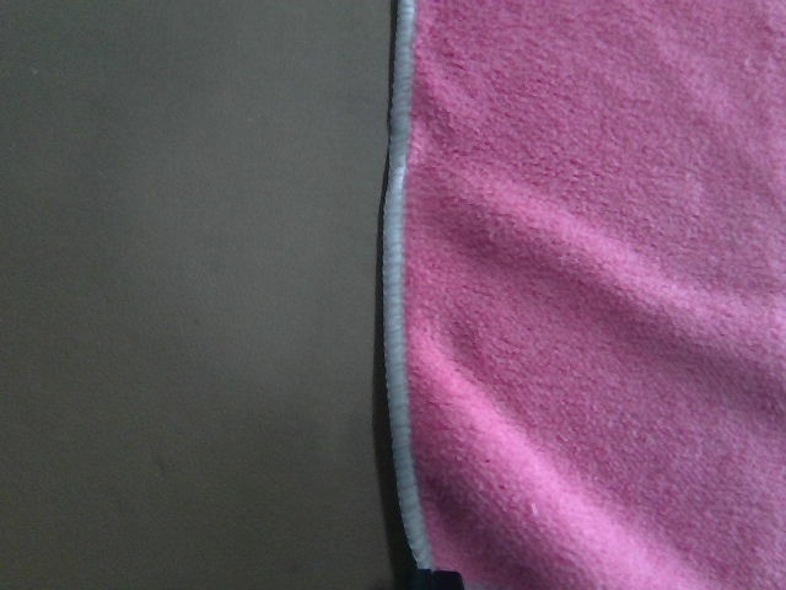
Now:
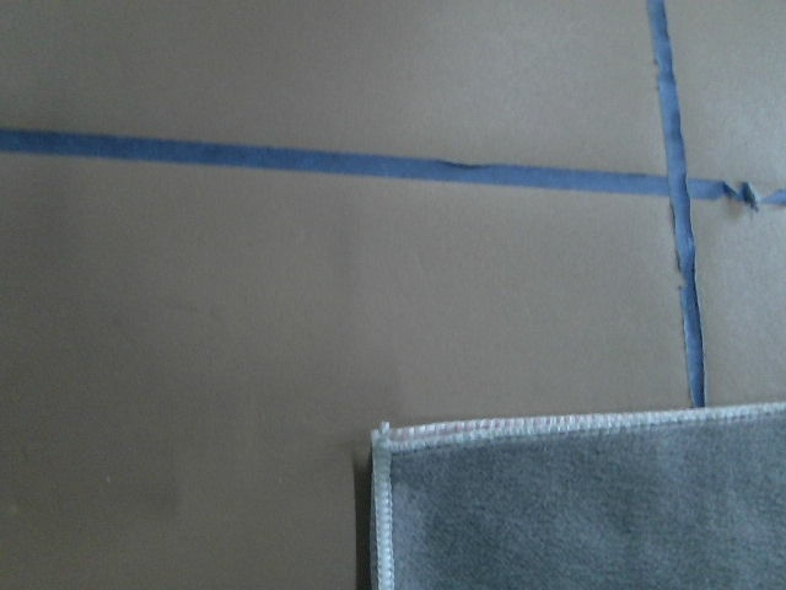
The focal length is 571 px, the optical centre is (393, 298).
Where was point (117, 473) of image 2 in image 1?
[45, 71]
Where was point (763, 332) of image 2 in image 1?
out of view
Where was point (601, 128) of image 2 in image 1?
out of view
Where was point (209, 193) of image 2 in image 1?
out of view
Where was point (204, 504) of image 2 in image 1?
[151, 128]
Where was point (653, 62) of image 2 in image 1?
out of view
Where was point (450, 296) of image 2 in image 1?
out of view
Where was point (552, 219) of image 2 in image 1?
out of view
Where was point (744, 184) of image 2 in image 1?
out of view
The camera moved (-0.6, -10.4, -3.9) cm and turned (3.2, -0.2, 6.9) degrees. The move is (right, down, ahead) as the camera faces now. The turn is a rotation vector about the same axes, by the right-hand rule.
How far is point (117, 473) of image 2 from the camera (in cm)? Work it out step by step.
Match in image 1: (45, 71)
Lens distortion: small
Corrected for the turn = (45, 71) rotated by (-3.2, 0.2, -6.9) degrees = (32, 150)
Shift in y = 150 - 473 = -323 px
Pixels from centre = 150 - 298 = -148 px
Depth = (focal length * move down - pixels from centre * move ahead) / shift = (571 * (-10.4) - (-148) * (-3.9)) / (-323) = (-5938.4 - 577.2) / (-323) = -6515.6 / (-323) = 20.2 cm
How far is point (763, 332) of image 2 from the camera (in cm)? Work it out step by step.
Match in image 1: out of view, so can't triangulate
Depth by eye: about 25.1 cm
